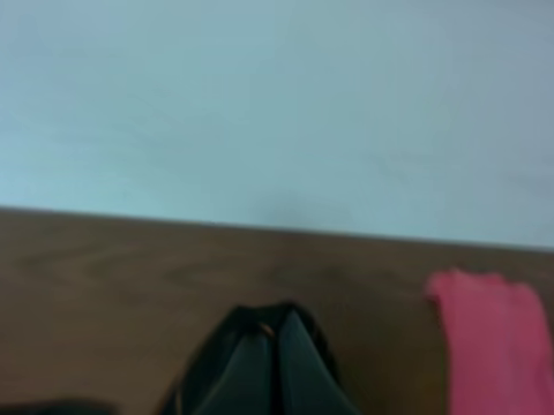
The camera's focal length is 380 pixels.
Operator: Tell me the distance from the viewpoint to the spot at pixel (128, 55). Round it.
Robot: It's roughly 41 cm from the lens.
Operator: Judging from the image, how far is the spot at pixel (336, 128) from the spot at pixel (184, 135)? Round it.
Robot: Around 19 cm, point to point.
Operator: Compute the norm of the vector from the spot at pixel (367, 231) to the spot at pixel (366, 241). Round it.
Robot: Around 2 cm, point to point.
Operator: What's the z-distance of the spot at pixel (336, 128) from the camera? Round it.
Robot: It's about 46 cm away.
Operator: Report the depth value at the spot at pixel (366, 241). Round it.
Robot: It's roughly 59 cm from the lens.
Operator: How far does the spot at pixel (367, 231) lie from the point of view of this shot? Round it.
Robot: Roughly 58 cm from the viewpoint.
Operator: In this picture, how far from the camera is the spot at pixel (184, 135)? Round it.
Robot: It's roughly 47 cm from the lens.
